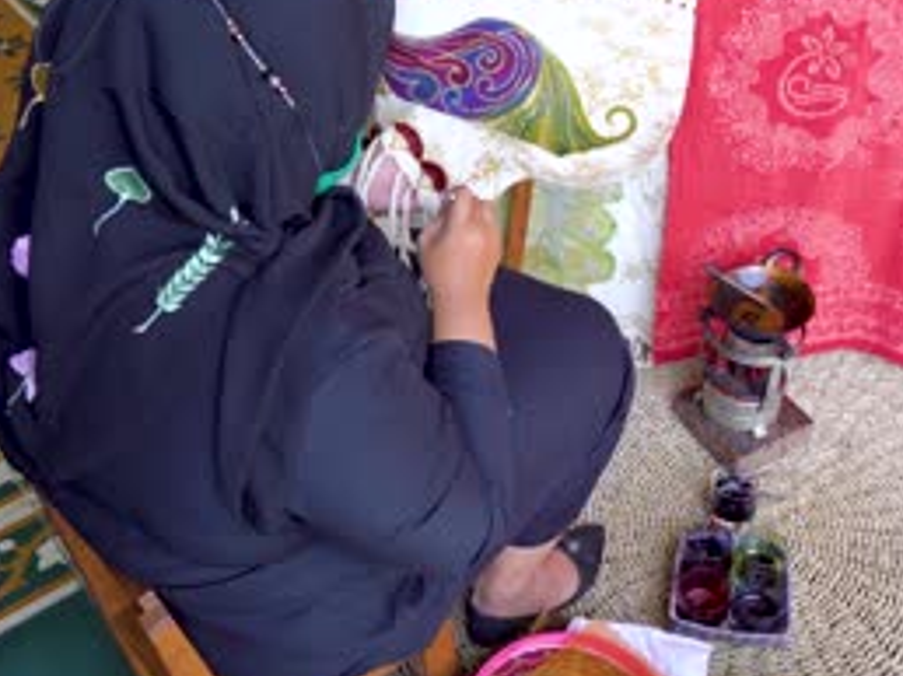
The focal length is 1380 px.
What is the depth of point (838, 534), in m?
2.17
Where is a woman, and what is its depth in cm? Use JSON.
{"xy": [274, 327], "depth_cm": 135.3}
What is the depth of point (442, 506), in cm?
145.4
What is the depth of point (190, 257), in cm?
136.0
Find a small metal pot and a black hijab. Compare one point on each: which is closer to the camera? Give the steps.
Small metal pot: pixel (764, 295), depth ≈ 219.3 cm
Black hijab: pixel (176, 215), depth ≈ 136.6 cm
Comparison: 136.6 < 219.3
Answer: black hijab
